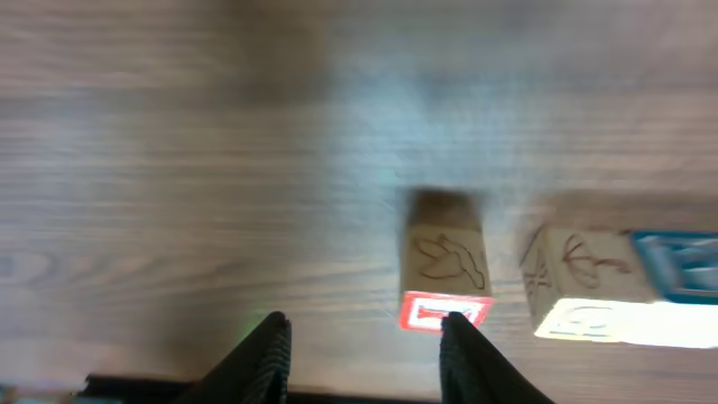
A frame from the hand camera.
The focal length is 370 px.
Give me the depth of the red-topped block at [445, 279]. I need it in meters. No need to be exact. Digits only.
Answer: 0.12
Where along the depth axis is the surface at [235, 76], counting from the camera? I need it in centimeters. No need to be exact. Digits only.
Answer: 10
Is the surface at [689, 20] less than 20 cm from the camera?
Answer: Yes.
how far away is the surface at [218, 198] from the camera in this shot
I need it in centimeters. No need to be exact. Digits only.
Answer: 14
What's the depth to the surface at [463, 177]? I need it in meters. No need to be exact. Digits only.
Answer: 0.12
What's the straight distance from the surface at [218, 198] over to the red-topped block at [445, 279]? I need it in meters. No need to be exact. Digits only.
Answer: 0.09
